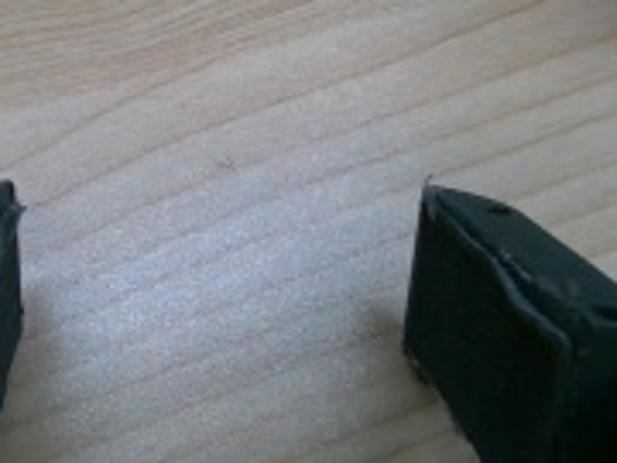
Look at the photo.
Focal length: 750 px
With the spot at (1, 204) set to zero depth, the spot at (272, 94) sits at 5 centimetres.
The spot at (505, 70) lies at roughly 14 centimetres from the camera.
Measured from the camera, the spot at (286, 279) is 11 centimetres away.
Judging by eye, the spot at (423, 118) is 13 centimetres from the camera.
The camera sees the spot at (306, 197) at a depth of 12 centimetres.
